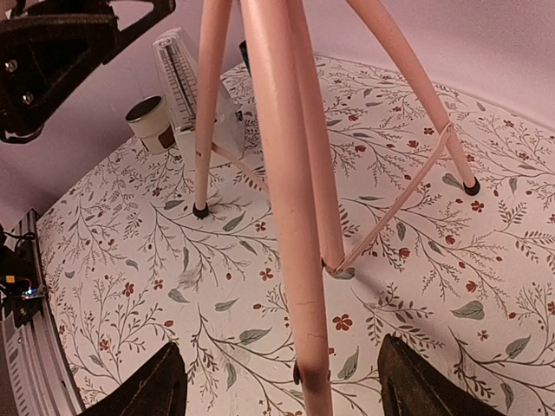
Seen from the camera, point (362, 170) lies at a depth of 14 inches.
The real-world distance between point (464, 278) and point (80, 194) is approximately 25 inches.
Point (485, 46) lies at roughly 14 inches from the camera.
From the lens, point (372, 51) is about 21 inches away.
